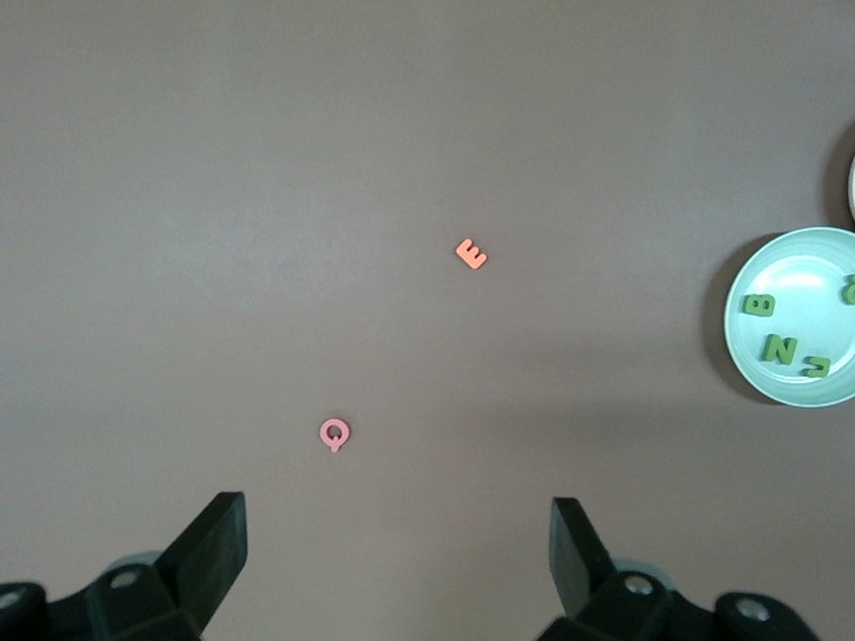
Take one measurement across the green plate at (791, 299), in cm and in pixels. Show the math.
Real span ≈ 18.7 cm
Edges: (789, 234), (789, 403)
Span in pixels = 403 − 234 = 169 px
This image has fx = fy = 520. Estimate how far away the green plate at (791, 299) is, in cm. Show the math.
Depth = focal length × real span / span in pixels = 520 × 18.7 / 169 = 57.5 cm
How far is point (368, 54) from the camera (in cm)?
57.2
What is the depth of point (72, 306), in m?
0.594
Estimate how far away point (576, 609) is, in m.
0.118
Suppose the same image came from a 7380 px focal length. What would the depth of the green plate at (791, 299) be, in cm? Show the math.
Depth = focal length × real span / span in pixels = 7380 × 18.7 / 169 = 816.6 cm
